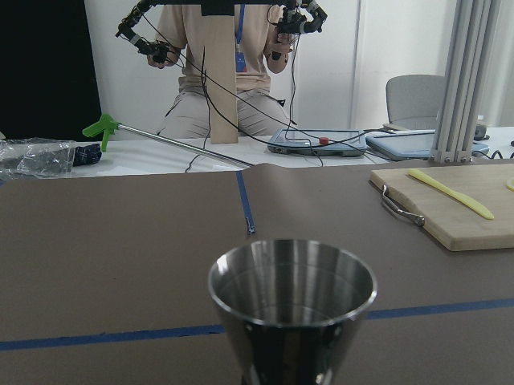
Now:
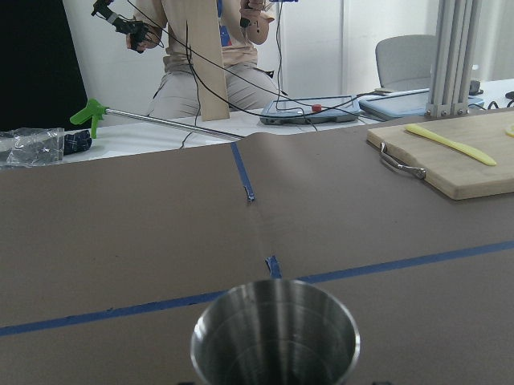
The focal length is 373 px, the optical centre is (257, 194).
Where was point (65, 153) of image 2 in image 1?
[74, 165]
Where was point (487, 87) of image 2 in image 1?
[494, 132]
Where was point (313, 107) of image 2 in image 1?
[321, 139]
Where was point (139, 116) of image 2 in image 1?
[150, 135]
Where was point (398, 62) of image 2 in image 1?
[408, 101]
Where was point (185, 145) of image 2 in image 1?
[192, 167]
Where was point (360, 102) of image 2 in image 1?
[367, 138]
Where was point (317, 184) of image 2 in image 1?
[317, 222]
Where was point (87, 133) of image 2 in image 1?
[98, 147]
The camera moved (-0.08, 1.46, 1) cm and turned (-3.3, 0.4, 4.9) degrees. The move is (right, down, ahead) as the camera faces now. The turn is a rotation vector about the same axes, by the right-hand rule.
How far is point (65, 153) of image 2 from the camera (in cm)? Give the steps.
In image 1: (74, 165)
Lens distortion: small
Corrected for the turn = (74, 165) rotated by (3.3, -0.4, -4.9) degrees = (67, 159)
Shift in y = 159 - 153 = 6 px, too small to triangulate
Estimated depth ≈ 102.0 cm
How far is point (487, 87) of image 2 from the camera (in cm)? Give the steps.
In image 1: (494, 132)
Lens distortion: small
Corrected for the turn = (494, 132) rotated by (3.3, -0.4, -4.9) degrees = (486, 90)
Shift in y = 90 - 87 = 3 px, too small to triangulate
Estimated depth ≈ 135.8 cm
